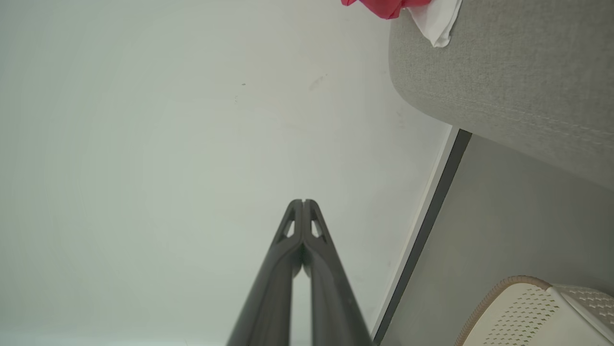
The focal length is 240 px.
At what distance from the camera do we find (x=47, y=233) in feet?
2.170

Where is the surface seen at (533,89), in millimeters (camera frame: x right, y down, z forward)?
(160, -71, 152)

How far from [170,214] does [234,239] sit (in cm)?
19.7

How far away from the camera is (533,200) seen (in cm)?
44.7

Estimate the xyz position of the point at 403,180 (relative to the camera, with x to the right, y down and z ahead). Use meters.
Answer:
(0.282, -0.033, 0.662)

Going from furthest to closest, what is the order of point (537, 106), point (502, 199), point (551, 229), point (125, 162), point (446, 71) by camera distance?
point (125, 162) > point (502, 199) > point (551, 229) > point (446, 71) > point (537, 106)

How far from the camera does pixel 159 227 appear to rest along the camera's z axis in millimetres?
683

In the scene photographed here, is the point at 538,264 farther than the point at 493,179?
No

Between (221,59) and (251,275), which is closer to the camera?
(221,59)

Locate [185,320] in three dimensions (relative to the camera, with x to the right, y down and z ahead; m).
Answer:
(-0.465, 0.500, 0.889)

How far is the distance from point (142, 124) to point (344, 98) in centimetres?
48.4

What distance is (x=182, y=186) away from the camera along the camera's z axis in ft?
2.064

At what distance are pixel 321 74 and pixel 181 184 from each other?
0.457 meters

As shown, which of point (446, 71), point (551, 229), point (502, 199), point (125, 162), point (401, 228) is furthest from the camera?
point (401, 228)

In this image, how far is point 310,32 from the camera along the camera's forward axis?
1.586 feet

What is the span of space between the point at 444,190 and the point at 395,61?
468 millimetres

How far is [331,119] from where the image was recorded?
572mm

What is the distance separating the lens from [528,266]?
445 mm

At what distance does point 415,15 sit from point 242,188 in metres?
0.527

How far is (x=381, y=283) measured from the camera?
857mm

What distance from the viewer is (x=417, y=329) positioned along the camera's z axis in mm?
789

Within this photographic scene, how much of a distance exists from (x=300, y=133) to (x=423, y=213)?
17.69 inches
